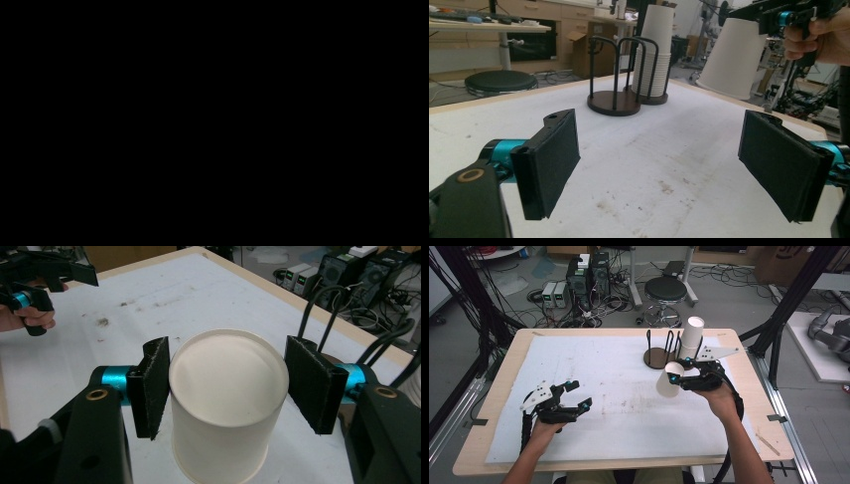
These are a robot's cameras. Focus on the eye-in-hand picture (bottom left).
[request] The cup near x=225, y=395 and point x=343, y=469: distance?
Options: 22.8 cm | 13.6 cm | 8.1 cm | 4.8 cm
[reply] 22.8 cm
[request] Could you estimate how far point x=245, y=381 is from the camera?
Options: 9.6 cm | 17.5 cm | 5.2 cm
[reply] 9.6 cm
[request] Distance from camera to point x=18, y=331 minus distance to the cup near x=225, y=395: what is it?
Options: 63.8 cm | 31.0 cm
[reply] 31.0 cm
[request] Is it point x=343, y=469 or point x=186, y=436 that's closer to the camera?
Options: point x=343, y=469 | point x=186, y=436
[reply] point x=186, y=436
[request] How far off is point x=113, y=275 from whoever took this picture?
Options: 225.9 cm | 450.2 cm | 113.4 cm | 56.9 cm
[reply] 56.9 cm
